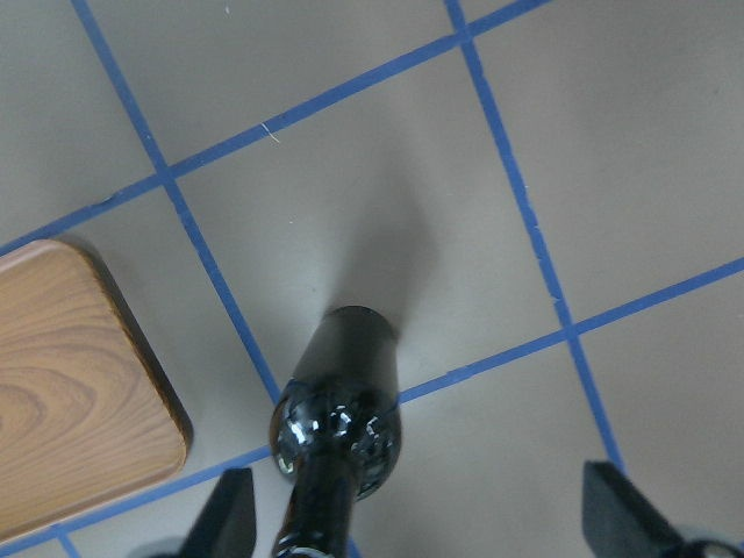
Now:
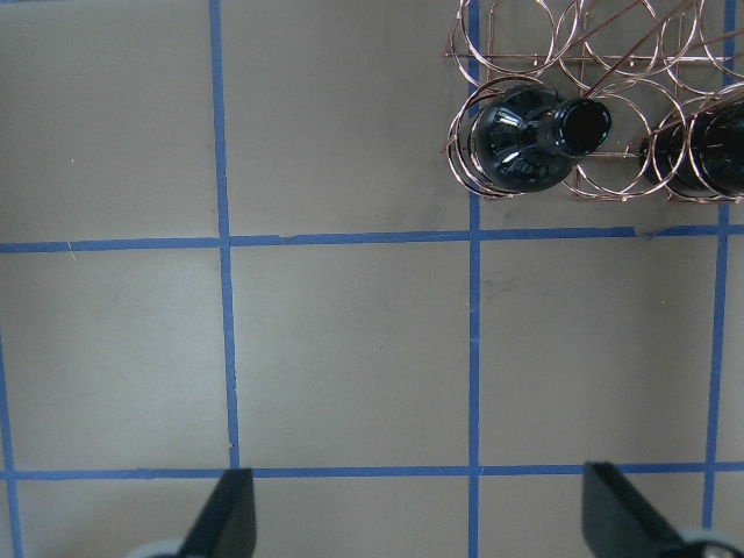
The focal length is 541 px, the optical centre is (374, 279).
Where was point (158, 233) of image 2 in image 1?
[371, 62]
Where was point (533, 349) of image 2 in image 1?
out of view
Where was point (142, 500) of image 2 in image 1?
[464, 407]
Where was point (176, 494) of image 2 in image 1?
[502, 385]
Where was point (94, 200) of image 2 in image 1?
[274, 54]
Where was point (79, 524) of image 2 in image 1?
[399, 464]
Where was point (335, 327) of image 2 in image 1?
[642, 93]
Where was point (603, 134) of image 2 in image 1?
out of view
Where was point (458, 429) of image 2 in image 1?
out of view
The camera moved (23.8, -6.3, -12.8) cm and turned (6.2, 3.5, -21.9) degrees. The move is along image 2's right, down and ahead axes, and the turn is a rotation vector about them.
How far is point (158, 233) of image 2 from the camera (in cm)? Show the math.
Match in image 1: (371, 62)
Lens distortion: small
Corrected for the turn = (371, 62) rotated by (-6.2, -3.5, 21.9) degrees = (407, 134)
Parallax in x = 407 − 158 = 249 px
Pixels from centre = 407 − 374 = 33 px
Depth = (focal length × move right − pixels from centre × move ahead) / parallax = (541 × 23.8 − 33 × (-12.8)) / 249 = (12875.8 − (-422.4)) / 249 = 13298.2 / 249 = 53.4 cm
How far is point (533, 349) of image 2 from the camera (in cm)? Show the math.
Match in image 1: out of view, so can't triangulate
Estimated depth ≈ 53.7 cm
